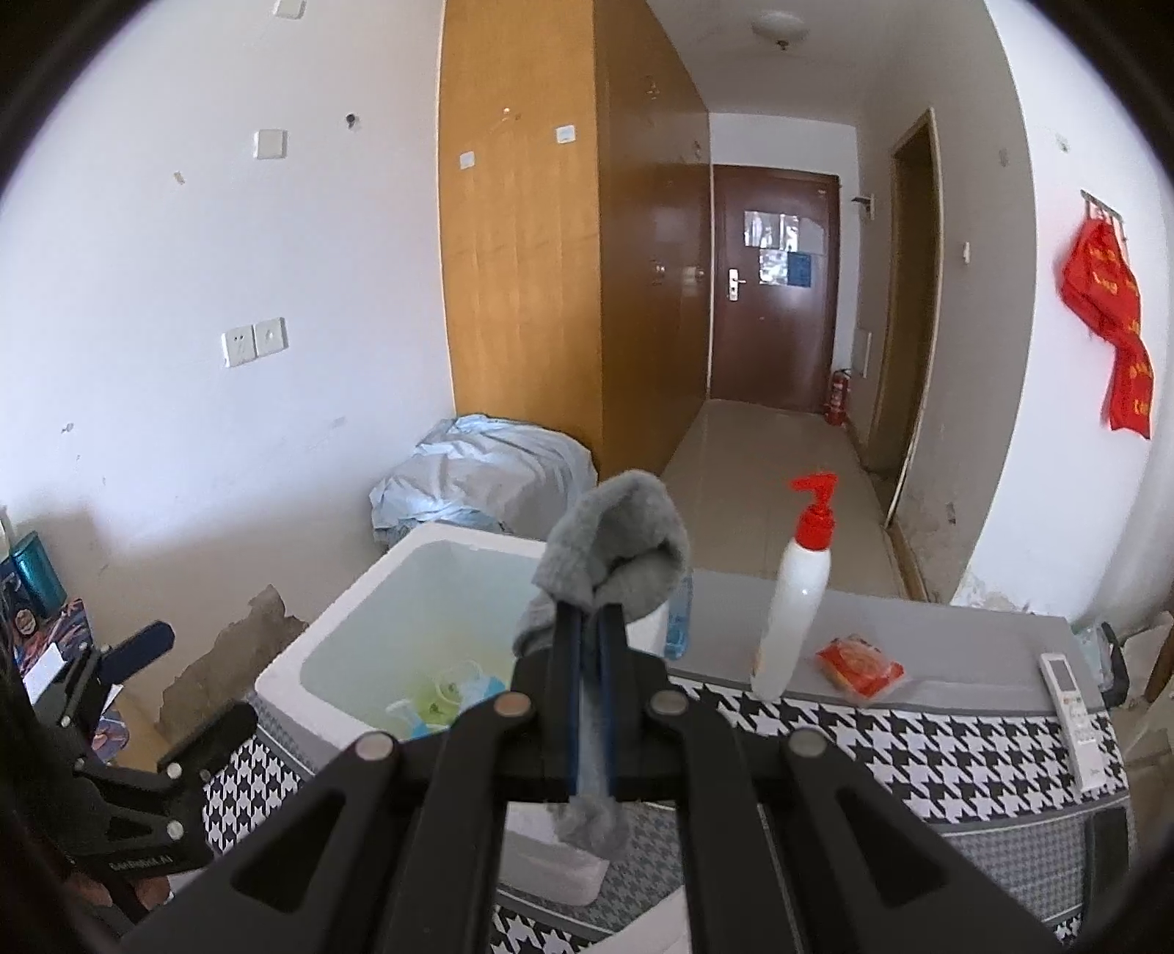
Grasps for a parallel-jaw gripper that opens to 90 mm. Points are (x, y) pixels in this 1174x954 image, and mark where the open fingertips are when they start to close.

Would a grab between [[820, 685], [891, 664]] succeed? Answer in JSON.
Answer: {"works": true}

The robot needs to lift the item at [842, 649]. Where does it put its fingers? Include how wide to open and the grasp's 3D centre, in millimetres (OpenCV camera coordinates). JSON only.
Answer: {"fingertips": [[839, 635], [900, 690]], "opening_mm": 90, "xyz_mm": [268, 155, 348]}

